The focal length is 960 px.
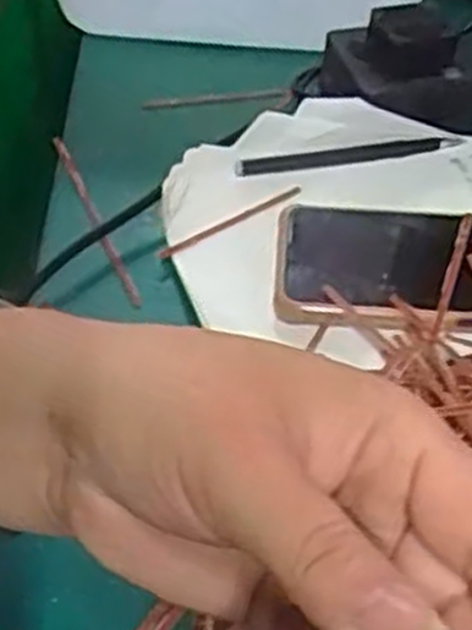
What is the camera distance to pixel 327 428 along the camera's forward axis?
0.708 feet

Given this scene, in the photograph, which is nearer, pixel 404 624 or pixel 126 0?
pixel 404 624

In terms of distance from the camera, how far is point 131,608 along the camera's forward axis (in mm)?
341

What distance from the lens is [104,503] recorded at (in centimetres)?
22.9

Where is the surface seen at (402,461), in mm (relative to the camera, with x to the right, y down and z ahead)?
(37, 32, 210)

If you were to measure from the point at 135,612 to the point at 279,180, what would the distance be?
0.857 feet

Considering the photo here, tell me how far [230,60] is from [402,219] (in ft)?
0.72

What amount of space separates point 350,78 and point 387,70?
0.02 m

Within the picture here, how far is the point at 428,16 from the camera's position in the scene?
55.3 centimetres

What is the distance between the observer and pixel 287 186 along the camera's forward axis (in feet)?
1.70

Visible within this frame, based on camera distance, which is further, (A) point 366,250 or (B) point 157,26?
(B) point 157,26

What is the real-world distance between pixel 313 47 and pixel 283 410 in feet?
1.48

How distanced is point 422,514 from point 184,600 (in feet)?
0.22

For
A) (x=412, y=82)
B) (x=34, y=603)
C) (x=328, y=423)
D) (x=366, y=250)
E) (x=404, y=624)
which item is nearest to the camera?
(x=404, y=624)

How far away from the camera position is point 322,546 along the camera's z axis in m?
0.19

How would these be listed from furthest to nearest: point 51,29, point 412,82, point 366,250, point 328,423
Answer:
point 51,29 > point 412,82 > point 366,250 > point 328,423

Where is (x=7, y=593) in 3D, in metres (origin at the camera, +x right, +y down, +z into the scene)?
(-0.084, 0.102, 0.343)

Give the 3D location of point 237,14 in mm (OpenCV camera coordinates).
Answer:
(1, -185, 608)

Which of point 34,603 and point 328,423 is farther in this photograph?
point 34,603

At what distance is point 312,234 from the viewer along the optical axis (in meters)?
0.49

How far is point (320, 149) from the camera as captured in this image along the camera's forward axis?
533 millimetres

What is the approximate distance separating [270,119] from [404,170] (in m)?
0.08

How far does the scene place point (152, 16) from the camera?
63.3 centimetres
